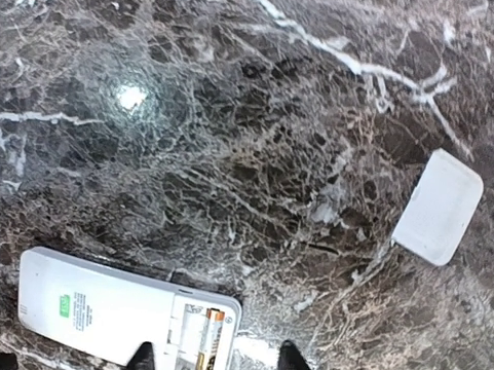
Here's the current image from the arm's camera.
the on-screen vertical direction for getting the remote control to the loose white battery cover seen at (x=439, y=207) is up
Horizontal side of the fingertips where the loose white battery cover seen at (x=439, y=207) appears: right
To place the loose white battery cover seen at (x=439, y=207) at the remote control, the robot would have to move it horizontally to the left in the image.
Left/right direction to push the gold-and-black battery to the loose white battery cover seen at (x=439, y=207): right.
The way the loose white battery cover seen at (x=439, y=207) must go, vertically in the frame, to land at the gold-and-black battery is down.
